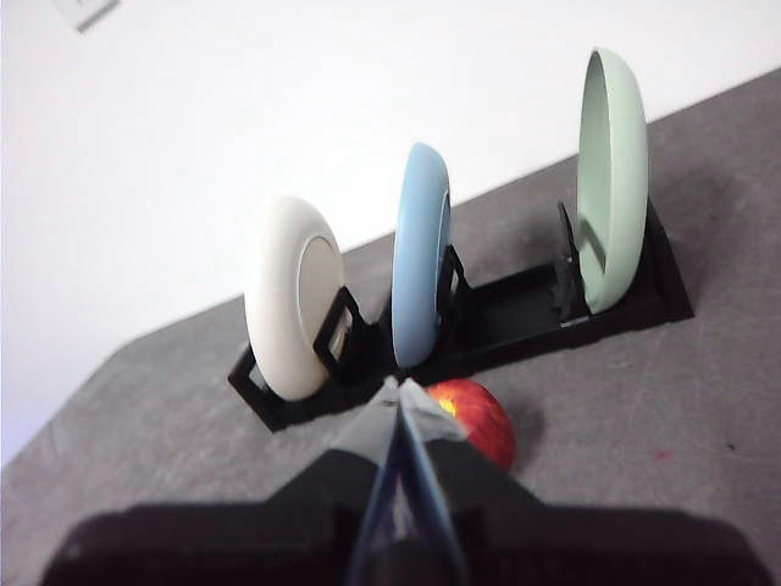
Q: Which is closer to the end-of-arm tool, the cream plate at [291, 299] or the apple at [478, 421]?
A: the apple
